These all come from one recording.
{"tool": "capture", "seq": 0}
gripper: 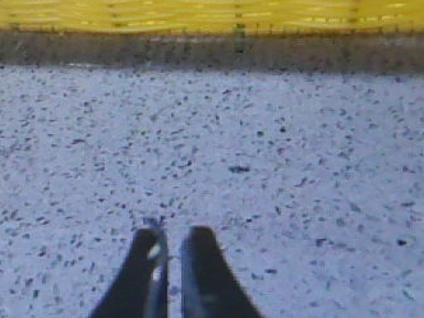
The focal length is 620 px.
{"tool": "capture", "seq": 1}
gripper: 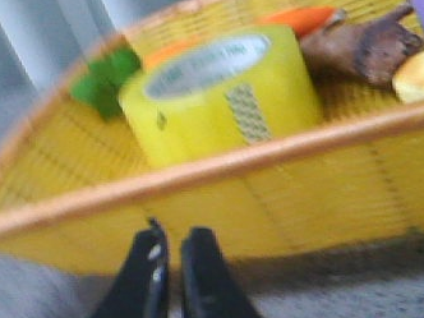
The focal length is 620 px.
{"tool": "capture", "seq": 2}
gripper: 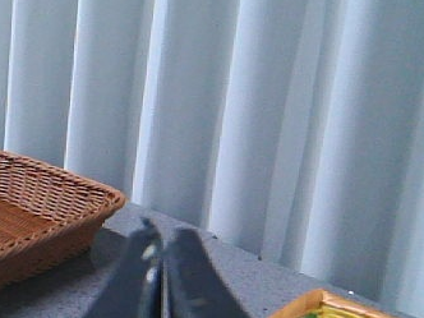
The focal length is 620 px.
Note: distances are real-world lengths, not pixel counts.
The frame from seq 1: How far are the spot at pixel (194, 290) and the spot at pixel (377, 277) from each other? 176 mm.
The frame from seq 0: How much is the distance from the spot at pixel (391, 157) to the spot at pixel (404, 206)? 19 mm.
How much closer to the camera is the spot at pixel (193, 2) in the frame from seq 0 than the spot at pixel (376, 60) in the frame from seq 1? 130 mm.
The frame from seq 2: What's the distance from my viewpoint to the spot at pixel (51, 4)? 905 mm.
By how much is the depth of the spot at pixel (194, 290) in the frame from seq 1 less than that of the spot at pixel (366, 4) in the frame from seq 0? 122 mm.
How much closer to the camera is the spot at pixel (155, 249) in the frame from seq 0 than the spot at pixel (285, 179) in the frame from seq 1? 121 mm.
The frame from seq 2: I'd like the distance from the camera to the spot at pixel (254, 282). 729 mm.
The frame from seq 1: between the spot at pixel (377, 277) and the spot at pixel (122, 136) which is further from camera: The spot at pixel (122, 136).
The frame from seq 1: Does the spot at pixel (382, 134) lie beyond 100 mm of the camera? Yes.
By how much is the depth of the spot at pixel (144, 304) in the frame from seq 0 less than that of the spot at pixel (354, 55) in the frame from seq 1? 278 mm.
